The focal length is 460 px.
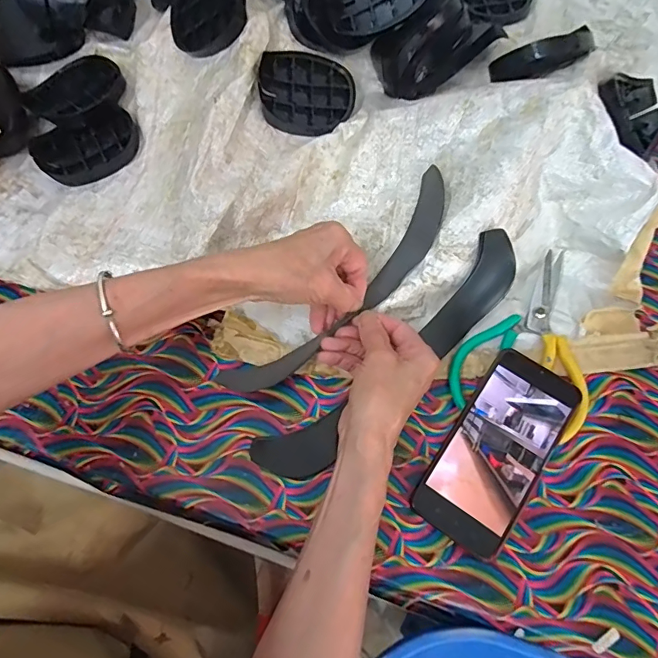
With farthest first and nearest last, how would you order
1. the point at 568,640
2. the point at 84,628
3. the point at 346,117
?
the point at 346,117 → the point at 84,628 → the point at 568,640

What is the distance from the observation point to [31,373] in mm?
303

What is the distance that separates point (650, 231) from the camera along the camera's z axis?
40.5cm

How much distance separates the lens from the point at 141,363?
0.436m

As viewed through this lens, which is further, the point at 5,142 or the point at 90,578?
the point at 5,142

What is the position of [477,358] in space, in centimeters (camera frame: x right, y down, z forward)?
(13.8, 2.7, 42.8)

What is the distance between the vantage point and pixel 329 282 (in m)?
0.364

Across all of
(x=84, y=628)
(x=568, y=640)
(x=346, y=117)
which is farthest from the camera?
(x=346, y=117)

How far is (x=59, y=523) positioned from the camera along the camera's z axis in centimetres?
45.0

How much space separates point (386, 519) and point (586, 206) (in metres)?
0.343

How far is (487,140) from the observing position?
17.16 inches

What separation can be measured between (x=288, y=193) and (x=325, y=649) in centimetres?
39.1

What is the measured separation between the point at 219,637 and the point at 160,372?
266 mm

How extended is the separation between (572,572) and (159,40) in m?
0.689

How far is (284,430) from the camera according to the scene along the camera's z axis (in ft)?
1.336

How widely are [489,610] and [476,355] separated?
20.5cm

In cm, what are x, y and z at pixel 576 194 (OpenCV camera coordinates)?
(23.9, -12.9, 44.5)

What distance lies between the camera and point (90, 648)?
0.404 m

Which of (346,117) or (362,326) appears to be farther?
(346,117)

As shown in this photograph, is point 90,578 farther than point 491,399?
Yes

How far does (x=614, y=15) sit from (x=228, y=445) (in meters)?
0.651

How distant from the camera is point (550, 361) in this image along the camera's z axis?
1.371ft

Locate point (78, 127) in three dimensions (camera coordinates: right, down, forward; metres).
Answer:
(-0.298, -0.239, 0.549)
